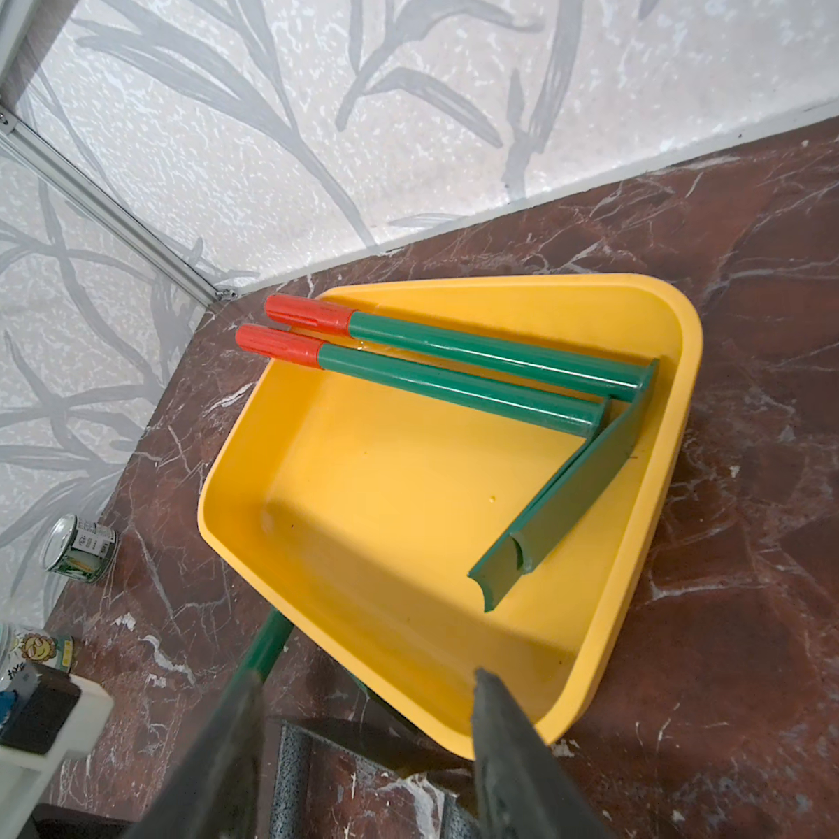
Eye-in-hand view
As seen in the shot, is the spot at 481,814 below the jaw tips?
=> Yes.
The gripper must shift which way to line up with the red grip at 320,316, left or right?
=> Confirmed: left.
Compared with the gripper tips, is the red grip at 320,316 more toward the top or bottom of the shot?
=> The red grip at 320,316 is closer to the top edge than the gripper tips.
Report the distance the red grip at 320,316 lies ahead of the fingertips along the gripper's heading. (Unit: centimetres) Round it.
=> Approximately 36 cm.
